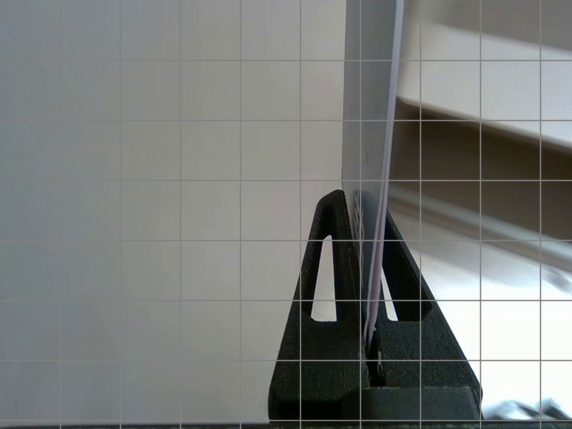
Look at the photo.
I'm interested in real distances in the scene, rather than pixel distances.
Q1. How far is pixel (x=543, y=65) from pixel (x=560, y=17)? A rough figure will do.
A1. About 13 cm apart.

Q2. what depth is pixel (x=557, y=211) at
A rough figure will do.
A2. The depth is 109 cm.

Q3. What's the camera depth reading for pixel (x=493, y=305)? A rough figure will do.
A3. Maybe 97 cm.

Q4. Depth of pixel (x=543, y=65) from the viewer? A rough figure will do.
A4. Approximately 101 cm.

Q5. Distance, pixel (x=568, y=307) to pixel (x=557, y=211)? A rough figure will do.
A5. I get 29 cm.

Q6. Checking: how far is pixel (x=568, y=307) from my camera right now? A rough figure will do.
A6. The depth is 97 cm.

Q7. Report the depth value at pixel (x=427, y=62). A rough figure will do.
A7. 103 cm.

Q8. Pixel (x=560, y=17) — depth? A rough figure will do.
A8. I'd estimate 100 cm.

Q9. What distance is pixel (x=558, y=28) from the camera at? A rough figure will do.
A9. It's about 102 cm away.

